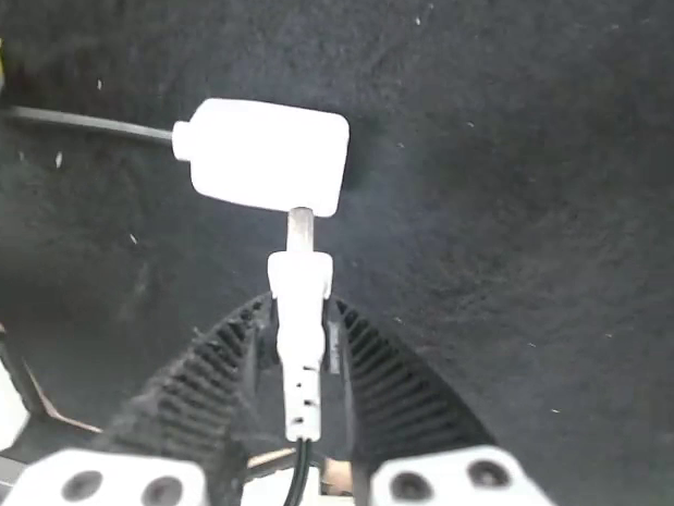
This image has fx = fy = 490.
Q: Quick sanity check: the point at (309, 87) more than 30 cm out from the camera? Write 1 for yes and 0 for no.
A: 0
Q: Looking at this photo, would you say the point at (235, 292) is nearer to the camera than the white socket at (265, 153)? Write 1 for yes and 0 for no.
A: 0
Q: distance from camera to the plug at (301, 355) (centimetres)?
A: around 12.2 cm
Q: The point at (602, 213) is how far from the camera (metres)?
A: around 0.182 m
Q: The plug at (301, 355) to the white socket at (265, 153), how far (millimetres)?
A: around 64 mm
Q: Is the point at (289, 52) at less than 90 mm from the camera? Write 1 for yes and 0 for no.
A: 0
